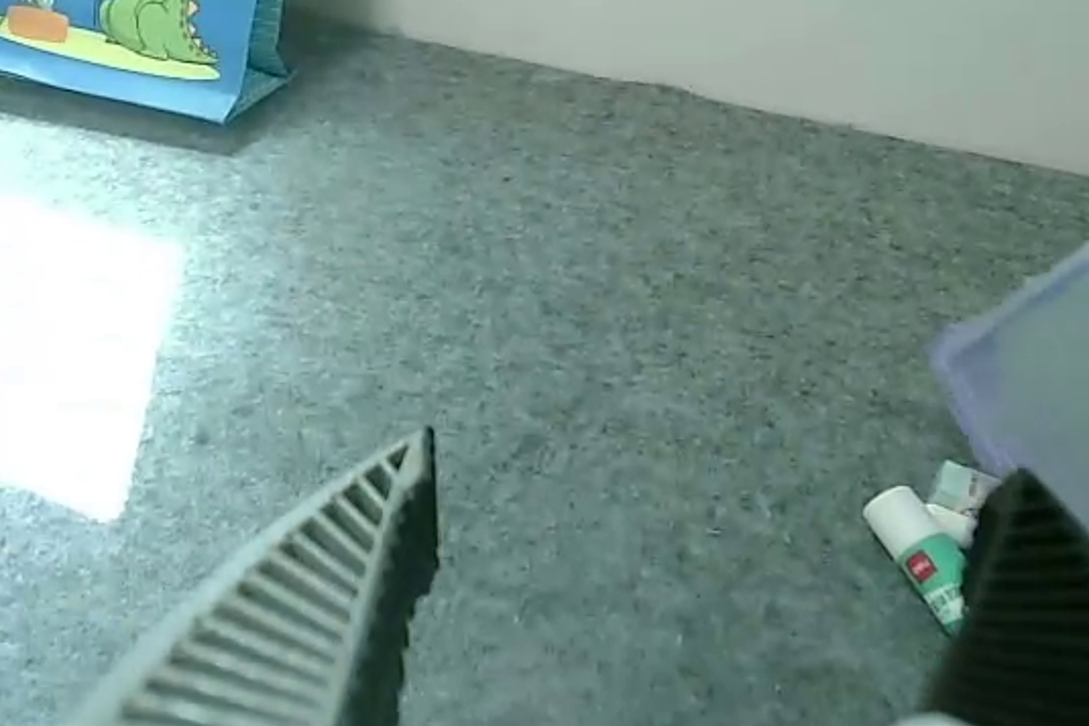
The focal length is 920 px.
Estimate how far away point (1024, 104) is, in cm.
49.3
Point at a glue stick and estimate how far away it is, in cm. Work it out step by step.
Pixel: (900, 519)
Opposite edges: (905, 572), (949, 540)
Span in pixels = √((949 − 905)² + (572 − 540)²) = 54 px
True span ≈ 1.8 cm
Distance = focal length × true span ÷ span in pixels = 920 × 1.8 ÷ 54 = 30.7 cm
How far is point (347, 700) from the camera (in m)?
0.083
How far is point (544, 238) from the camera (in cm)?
45.5
